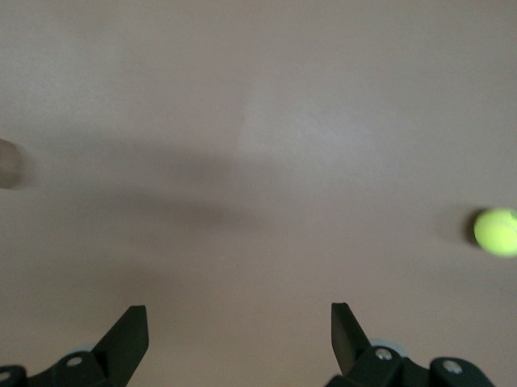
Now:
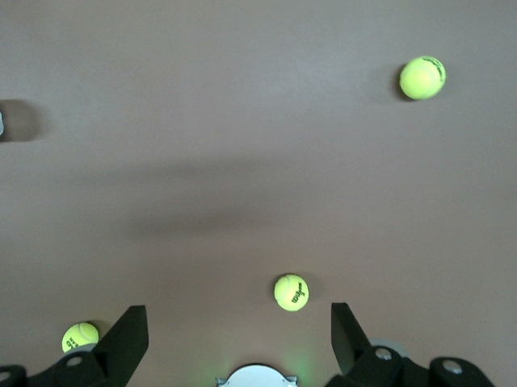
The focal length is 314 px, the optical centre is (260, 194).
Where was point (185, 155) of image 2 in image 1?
[214, 233]
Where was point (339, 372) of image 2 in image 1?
on the gripper
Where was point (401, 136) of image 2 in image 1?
[456, 280]
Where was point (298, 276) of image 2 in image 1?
out of view
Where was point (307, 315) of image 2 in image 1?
out of view
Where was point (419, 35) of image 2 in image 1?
[506, 183]
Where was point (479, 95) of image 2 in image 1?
out of view
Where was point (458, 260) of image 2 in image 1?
out of view
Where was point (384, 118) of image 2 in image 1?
[445, 257]
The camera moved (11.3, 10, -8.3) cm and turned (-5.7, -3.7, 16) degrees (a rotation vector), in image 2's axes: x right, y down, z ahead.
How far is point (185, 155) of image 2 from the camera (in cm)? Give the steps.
In image 1: (214, 233)
Lens distortion: small
Corrected for the turn = (214, 233) rotated by (5.7, 3.7, -16) degrees = (243, 210)
Shift in x = 243 − 185 = 58 px
Pixels from centre = 243 − 260 = -17 px
Depth = (focal length × move right − pixels from centre × move ahead) / shift = (314 × 11.3 − (-17) × (-8.3)) / 58 = (3548.2 − 141.1) / 58 = 3407.1 / 58 = 58.7 cm
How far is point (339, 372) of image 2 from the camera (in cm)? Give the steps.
In image 1: it moves with the camera, so can't triangulate
Depth ≈ 70.9 cm
